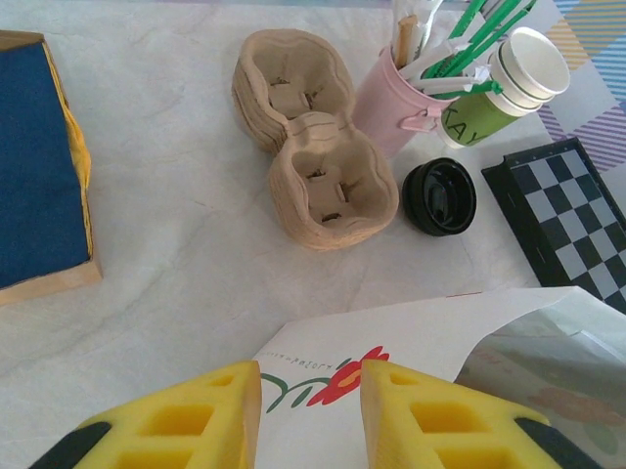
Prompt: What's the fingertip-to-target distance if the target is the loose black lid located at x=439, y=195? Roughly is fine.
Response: 41 cm from the fingertips.

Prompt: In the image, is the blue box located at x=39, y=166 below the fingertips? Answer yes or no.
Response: No.

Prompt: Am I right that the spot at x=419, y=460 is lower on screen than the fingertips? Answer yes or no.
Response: Yes.

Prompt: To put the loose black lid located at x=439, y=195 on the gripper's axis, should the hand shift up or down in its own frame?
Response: It's down in the gripper's frame.

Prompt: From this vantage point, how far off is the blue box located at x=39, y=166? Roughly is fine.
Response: 30 cm, roughly.

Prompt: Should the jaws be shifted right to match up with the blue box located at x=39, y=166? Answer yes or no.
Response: no

